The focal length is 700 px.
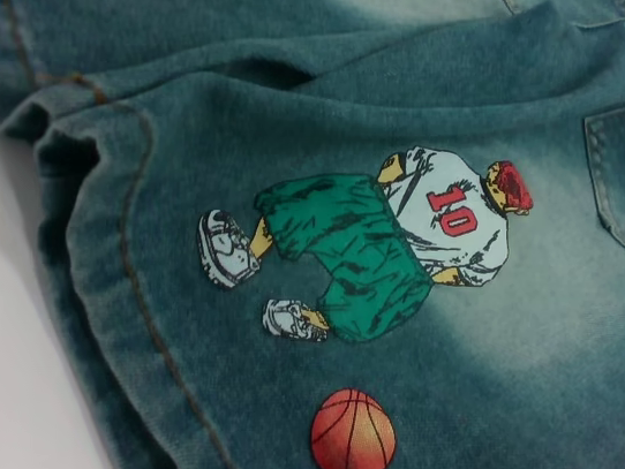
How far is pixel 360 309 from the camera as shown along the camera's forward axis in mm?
232

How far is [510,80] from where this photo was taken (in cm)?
30.5

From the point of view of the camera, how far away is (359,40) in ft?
0.876

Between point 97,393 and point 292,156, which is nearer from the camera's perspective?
point 97,393

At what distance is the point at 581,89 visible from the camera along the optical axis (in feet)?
1.055

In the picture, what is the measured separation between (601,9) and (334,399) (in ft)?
1.056

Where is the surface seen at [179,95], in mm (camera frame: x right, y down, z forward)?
(-37, -39, 199)

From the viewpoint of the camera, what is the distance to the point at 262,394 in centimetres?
19.9

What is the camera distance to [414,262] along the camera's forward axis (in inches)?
10.01

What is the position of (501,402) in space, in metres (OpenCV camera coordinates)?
(0.067, 0.060, 0.250)

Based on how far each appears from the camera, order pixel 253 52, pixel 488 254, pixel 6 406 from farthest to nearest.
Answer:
pixel 488 254
pixel 253 52
pixel 6 406

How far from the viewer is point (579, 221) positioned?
1.062 ft

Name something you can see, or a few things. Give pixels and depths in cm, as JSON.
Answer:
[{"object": "shorts", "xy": [96, 305], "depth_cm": 18.2}]

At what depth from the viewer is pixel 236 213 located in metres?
0.219

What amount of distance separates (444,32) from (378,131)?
0.055 m

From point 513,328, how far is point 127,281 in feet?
0.501

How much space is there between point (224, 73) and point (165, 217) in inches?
2.09
